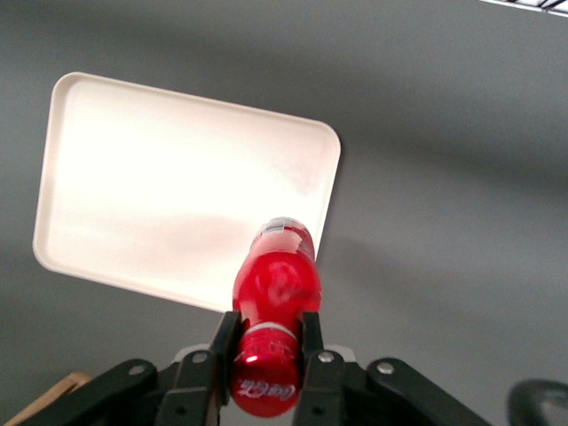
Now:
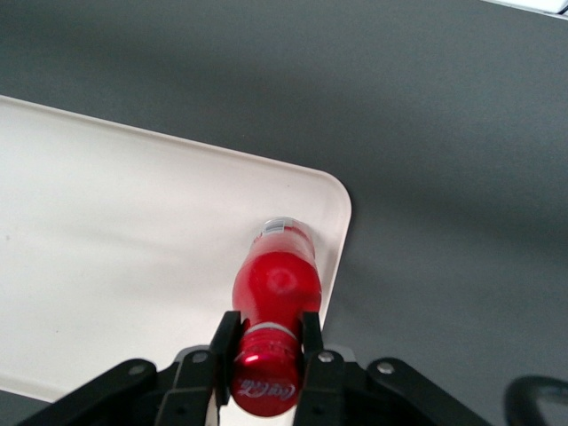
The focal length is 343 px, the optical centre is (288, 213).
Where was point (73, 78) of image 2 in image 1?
[139, 60]
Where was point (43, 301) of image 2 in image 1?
[124, 221]
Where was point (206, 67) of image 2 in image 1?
[234, 49]
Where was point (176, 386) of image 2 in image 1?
on the gripper
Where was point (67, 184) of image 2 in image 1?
[138, 137]
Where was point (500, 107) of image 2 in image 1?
[448, 72]
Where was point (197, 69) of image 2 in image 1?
[228, 51]
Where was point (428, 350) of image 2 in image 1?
[396, 249]
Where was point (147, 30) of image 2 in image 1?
[191, 23]
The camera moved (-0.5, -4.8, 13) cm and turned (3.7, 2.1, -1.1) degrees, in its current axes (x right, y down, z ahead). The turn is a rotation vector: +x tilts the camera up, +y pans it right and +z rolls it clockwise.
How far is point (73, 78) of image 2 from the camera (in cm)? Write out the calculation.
Match in image 1: (139, 60)
Lens distortion: small
Without the rotation = (139, 60) rotated by (-3.7, -2.1, 1.1) degrees = (131, 81)
Parallax in x = 131 - 73 = 58 px
Pixels from centre = 131 - 288 = -157 px
Depth = (focal length × move right - pixels from centre × move ahead) / parallax = (343 × (-0.5) - (-157) × 13) / 58 = (-171.5 - (-2041)) / 58 = 1869.5 / 58 = 32.2 cm
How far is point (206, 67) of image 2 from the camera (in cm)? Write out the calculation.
Match in image 1: (234, 49)
Lens distortion: small
Without the rotation = (234, 49) rotated by (-3.7, -2.1, 1.1) degrees = (226, 73)
Parallax in x = 226 - 206 = 20 px
Pixels from centre = 226 - 288 = -62 px
Depth = (focal length × move right - pixels from centre × move ahead) / parallax = (343 × (-0.5) - (-62) × 13) / 20 = (-171.5 - (-806)) / 20 = 634.5 / 20 = 31.7 cm
